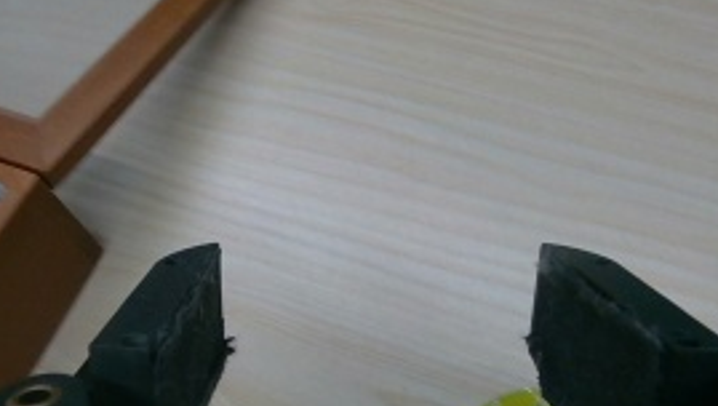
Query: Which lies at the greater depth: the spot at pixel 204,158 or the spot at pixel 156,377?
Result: the spot at pixel 204,158
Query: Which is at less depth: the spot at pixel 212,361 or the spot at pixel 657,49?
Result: the spot at pixel 212,361
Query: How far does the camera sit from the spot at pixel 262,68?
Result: 264 millimetres
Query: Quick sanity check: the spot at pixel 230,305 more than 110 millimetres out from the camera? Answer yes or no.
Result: yes
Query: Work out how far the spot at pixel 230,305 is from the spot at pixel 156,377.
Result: 142 millimetres
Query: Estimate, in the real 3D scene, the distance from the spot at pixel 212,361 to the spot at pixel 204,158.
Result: 164 millimetres
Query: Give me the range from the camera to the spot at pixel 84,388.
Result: 63 millimetres
